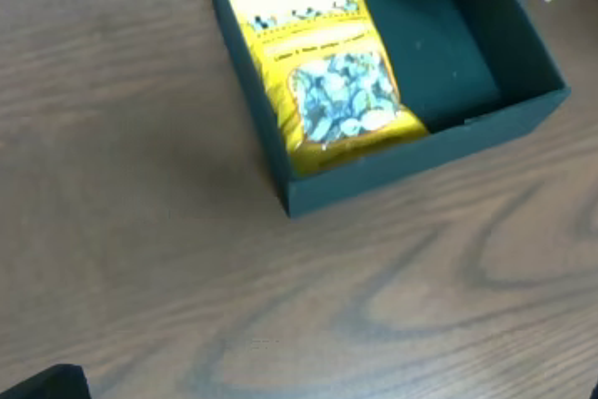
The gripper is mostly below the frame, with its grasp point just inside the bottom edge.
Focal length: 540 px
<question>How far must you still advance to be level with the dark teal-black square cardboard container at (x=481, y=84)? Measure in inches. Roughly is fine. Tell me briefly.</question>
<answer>About 15 inches along the axis.</answer>
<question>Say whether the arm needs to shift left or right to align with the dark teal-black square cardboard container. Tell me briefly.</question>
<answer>I'd say right.</answer>
